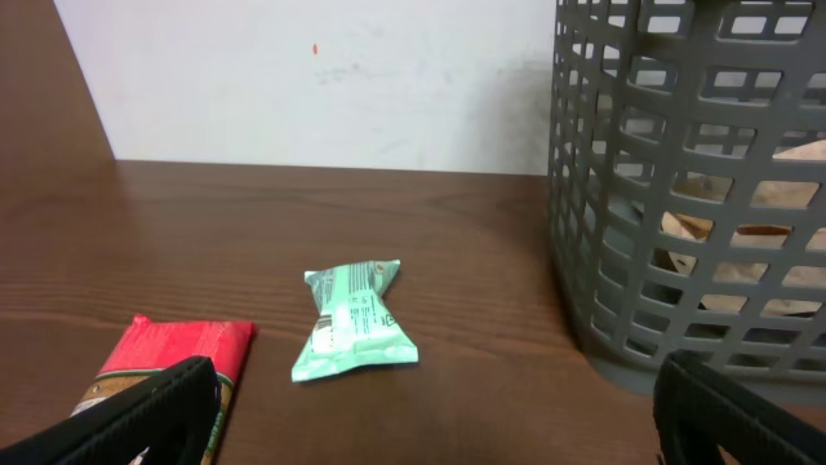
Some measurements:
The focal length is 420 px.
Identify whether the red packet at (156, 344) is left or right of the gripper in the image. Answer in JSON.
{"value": "left"}
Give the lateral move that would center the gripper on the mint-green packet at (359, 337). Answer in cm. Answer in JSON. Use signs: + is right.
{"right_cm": -4}
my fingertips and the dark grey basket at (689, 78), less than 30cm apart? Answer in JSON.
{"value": true}
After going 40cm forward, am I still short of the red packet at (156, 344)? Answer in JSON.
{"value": false}
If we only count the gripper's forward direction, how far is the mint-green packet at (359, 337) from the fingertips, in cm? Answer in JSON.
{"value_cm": 16}
